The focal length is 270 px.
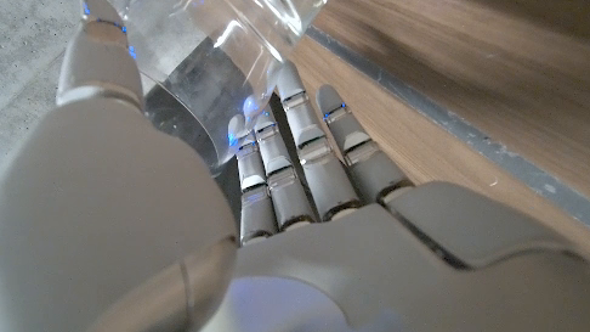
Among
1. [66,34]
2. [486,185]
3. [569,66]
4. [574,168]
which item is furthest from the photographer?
[66,34]

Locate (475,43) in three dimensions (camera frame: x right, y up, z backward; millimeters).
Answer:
(84, 54, -141)

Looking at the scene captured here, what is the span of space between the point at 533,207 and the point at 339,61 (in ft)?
0.555

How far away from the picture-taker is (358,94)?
273mm

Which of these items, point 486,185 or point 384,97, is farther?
point 384,97

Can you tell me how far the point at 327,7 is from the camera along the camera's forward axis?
0.727 ft

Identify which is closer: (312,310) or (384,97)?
(312,310)

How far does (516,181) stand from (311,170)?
13.8 cm

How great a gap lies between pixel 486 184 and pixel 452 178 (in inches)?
1.25

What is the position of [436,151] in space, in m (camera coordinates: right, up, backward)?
(0.107, 0.011, -0.228)

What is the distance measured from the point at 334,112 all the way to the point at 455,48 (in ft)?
0.234

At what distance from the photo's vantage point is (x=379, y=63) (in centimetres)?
21.3

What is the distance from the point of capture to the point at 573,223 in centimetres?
16.7

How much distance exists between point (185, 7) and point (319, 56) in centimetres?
21.0

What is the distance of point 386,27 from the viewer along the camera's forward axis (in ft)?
0.595

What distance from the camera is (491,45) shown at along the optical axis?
5.35 inches

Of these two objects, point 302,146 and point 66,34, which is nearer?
point 302,146

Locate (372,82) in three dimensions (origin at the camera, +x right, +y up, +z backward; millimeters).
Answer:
(63, 65, -239)

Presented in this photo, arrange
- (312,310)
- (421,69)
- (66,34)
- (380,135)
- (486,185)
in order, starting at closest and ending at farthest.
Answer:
1. (312,310)
2. (421,69)
3. (486,185)
4. (380,135)
5. (66,34)

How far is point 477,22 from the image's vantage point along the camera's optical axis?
0.133 m

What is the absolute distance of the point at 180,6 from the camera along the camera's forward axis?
9.8 cm

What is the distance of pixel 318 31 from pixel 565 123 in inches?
7.20

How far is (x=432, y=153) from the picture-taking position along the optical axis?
0.235 metres
